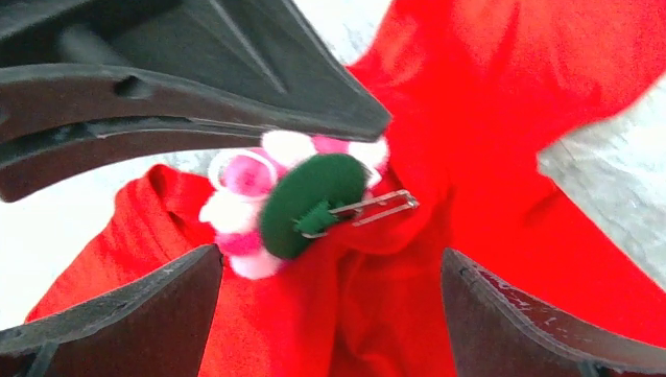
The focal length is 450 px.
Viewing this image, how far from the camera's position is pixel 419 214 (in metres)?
0.223

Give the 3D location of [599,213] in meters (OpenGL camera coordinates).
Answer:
(0.118, -0.011, -0.195)

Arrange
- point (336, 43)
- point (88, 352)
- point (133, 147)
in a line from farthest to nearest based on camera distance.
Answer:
point (336, 43), point (133, 147), point (88, 352)

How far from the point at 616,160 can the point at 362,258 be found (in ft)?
0.421

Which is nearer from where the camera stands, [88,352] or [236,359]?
[88,352]

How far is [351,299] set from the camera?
0.769 ft

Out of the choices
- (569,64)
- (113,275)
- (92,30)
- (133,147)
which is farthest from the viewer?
(113,275)

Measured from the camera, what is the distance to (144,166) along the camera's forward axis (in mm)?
359

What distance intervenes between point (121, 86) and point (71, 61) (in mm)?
14

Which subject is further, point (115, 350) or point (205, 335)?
point (205, 335)

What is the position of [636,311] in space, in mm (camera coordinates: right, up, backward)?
(123, -50, -175)

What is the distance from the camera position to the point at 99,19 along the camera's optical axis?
0.410 ft

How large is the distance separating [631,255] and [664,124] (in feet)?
0.197

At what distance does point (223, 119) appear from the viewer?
0.138m

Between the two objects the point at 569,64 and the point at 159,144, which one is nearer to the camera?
the point at 159,144

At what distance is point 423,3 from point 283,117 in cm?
16.4

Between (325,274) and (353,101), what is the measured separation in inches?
4.22

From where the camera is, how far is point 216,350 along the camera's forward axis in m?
0.252

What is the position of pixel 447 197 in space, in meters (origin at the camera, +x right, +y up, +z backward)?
(0.058, -0.005, -0.226)

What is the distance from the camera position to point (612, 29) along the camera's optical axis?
8.35 inches

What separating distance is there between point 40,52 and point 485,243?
0.607ft

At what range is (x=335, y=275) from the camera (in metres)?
0.233

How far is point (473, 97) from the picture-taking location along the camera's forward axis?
0.234 meters
